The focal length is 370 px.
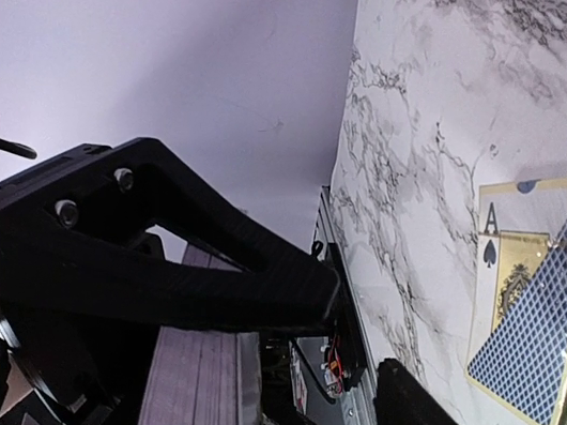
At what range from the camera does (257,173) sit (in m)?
0.58

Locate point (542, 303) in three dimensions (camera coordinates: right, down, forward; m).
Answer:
(0.090, 0.033, 0.104)

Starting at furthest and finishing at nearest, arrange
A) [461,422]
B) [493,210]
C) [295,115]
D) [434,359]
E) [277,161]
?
[277,161] > [295,115] > [434,359] > [461,422] > [493,210]

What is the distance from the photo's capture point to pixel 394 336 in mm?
283

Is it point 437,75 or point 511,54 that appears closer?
point 511,54

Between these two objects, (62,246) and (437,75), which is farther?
(437,75)

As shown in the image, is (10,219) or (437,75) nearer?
(10,219)

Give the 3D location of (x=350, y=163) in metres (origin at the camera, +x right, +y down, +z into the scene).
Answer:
(0.081, -0.059, 0.438)

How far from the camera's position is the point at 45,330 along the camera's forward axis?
0.285 ft

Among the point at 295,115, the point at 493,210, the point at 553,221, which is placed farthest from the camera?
the point at 295,115

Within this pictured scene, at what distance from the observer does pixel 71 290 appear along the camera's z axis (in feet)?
0.22

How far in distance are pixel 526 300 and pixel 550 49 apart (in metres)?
0.10

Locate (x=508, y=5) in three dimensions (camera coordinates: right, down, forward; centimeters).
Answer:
(11.1, -10.0, 13.7)

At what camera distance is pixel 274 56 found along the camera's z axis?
1.522ft

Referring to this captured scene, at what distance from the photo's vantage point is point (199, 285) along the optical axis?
0.07m

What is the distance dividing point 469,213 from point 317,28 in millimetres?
355

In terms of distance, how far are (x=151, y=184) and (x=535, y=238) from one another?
0.13 m

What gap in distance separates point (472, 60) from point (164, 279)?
0.641 feet

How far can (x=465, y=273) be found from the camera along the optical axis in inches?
7.42

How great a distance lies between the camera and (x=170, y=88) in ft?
1.59

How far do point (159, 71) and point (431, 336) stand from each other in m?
0.46

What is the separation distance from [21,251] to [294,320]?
0.192 feet

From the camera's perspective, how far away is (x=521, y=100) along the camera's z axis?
13.9 centimetres
